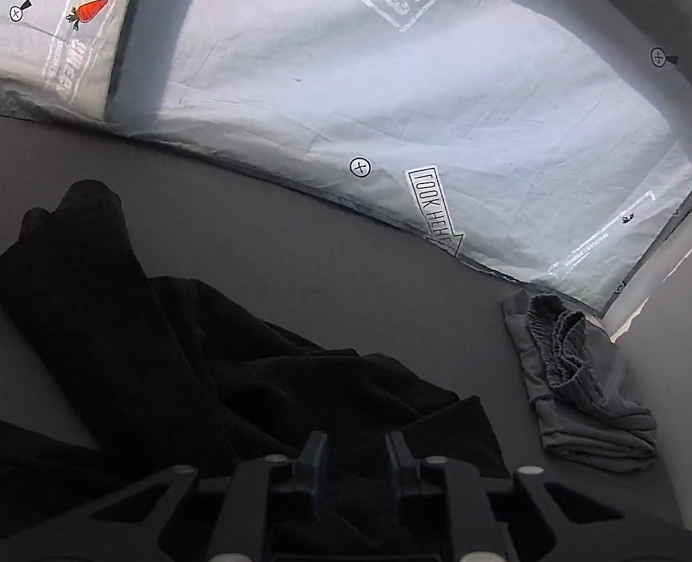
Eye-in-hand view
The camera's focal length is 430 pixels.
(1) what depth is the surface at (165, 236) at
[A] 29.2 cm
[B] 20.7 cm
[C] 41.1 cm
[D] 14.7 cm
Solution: C
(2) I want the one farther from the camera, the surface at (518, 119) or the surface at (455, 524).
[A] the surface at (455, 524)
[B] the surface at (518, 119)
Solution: B
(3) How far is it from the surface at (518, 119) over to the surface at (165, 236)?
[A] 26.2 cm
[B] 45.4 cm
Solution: B
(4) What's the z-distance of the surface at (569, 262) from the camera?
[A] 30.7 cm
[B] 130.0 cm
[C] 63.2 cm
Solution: C
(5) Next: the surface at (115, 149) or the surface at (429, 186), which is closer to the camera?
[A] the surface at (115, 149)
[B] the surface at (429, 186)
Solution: A
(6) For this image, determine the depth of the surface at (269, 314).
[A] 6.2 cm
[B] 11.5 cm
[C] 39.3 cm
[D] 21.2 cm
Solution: C
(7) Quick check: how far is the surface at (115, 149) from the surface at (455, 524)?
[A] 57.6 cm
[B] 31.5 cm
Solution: A
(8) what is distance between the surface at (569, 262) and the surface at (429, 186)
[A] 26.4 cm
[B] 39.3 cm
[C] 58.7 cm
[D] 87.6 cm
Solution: A
